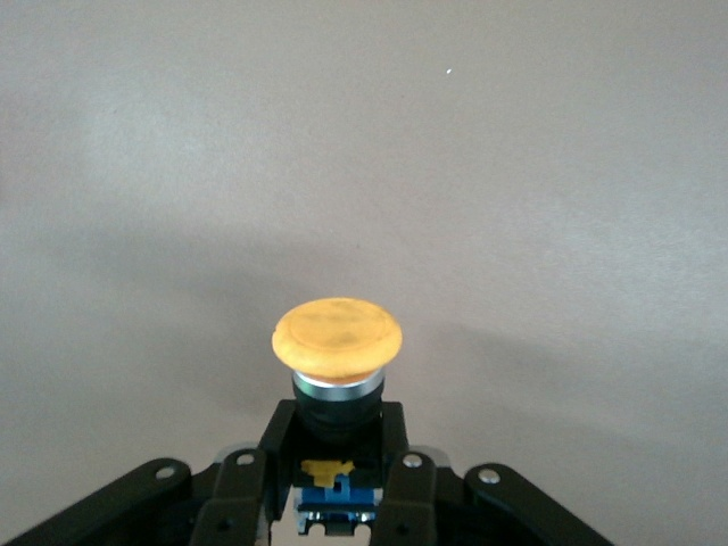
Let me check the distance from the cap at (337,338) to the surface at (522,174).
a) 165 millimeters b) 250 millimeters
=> a) 165 millimeters
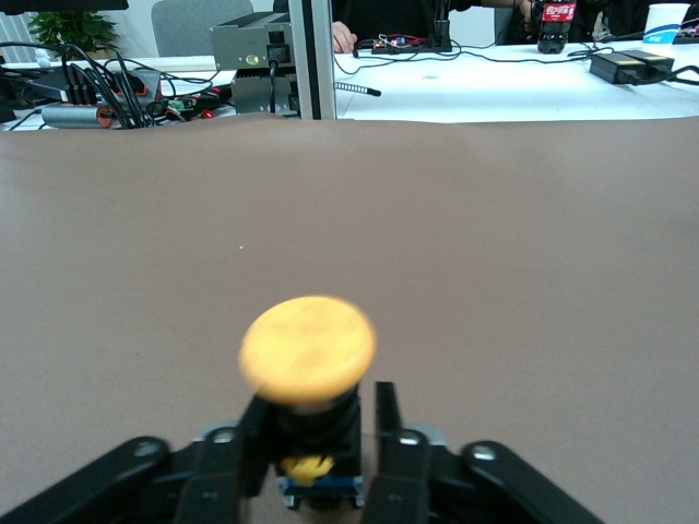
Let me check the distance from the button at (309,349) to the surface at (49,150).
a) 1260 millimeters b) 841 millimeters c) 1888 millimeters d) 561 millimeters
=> d) 561 millimeters
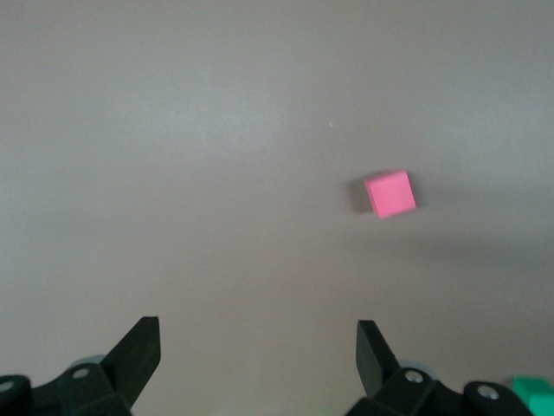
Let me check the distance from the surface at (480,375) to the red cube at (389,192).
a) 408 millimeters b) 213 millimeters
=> a) 408 millimeters
